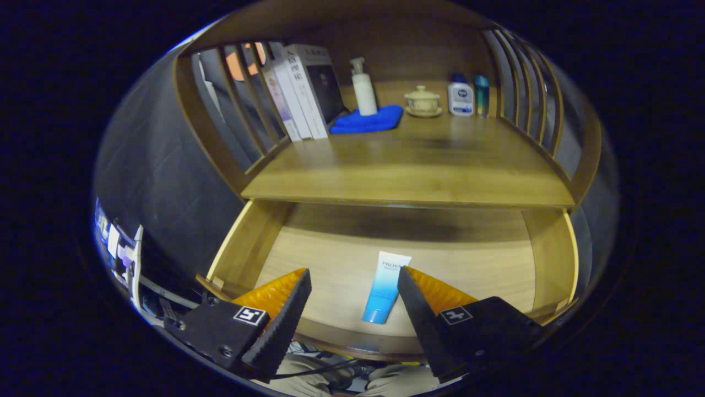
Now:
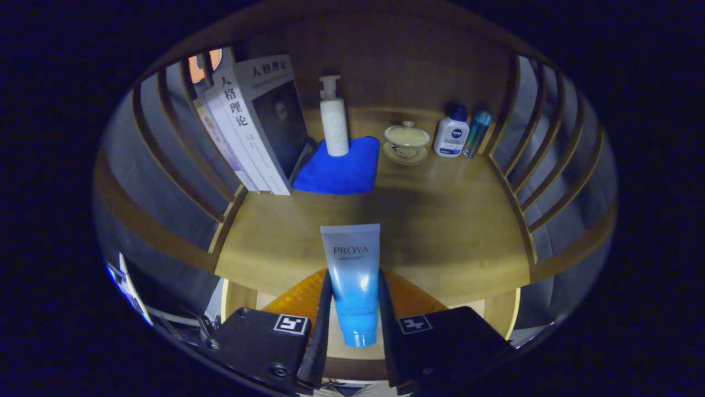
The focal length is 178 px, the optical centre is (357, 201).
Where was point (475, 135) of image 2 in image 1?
[482, 99]
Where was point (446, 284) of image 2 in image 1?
[474, 181]
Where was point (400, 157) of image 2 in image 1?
[419, 111]
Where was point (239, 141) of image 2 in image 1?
[293, 92]
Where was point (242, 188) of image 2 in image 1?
[287, 138]
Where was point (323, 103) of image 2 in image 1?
[354, 77]
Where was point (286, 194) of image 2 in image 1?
[324, 137]
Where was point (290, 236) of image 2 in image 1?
[323, 156]
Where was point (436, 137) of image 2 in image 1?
[448, 99]
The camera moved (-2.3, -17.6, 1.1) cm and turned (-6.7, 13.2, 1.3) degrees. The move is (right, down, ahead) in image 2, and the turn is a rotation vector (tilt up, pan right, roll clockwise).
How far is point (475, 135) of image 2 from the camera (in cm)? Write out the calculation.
Same point in image 1: (482, 99)
Lens distortion: too large to triangulate
Depth ≈ 28.9 cm
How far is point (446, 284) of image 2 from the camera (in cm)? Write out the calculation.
Same point in image 1: (474, 181)
Lens distortion: too large to triangulate
Depth ≈ 18.6 cm
